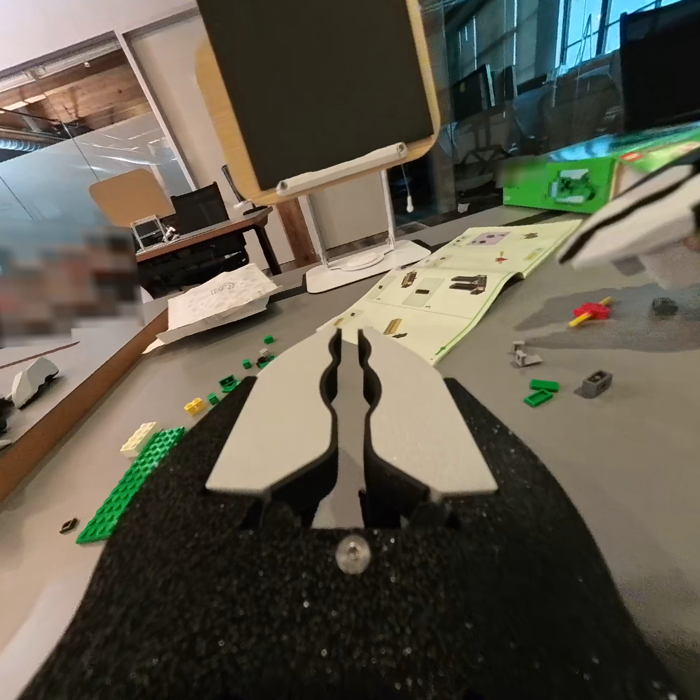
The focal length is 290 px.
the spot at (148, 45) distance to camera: 110.4 in
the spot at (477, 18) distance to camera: 162.2 in
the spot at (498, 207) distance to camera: 25.8 in
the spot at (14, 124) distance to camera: 118.9 in
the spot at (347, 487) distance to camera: 7.2 in
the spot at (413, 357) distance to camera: 4.2 in
